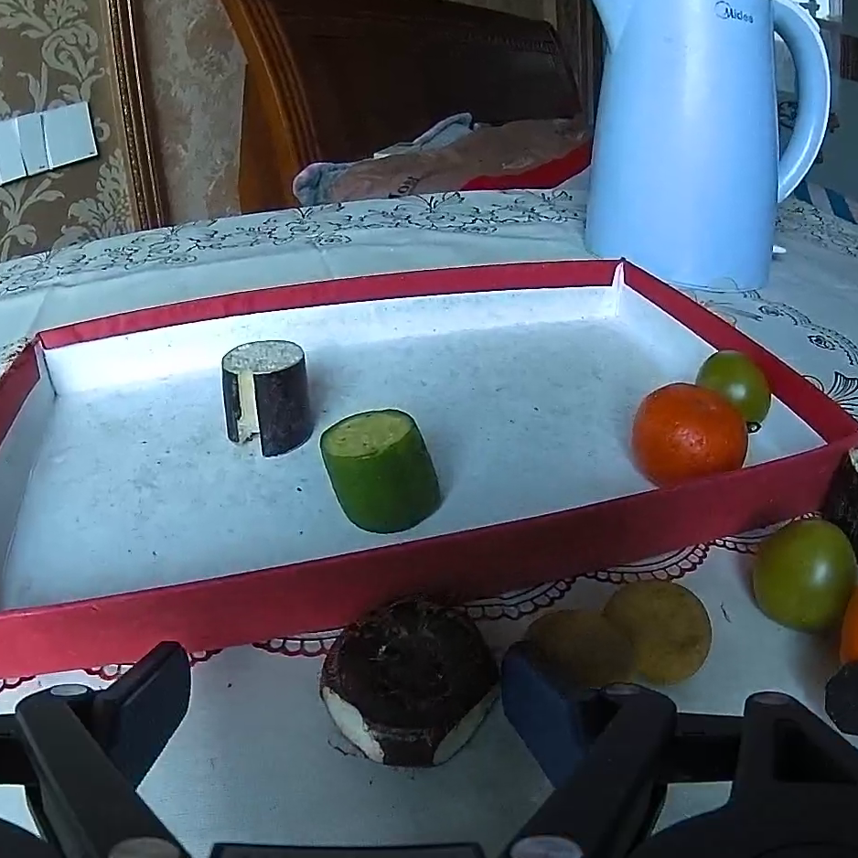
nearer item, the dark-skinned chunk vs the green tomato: The dark-skinned chunk
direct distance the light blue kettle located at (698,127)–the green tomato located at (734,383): 24 cm
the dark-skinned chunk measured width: 4 cm
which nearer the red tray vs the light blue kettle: The red tray
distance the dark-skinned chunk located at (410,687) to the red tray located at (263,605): 5 cm
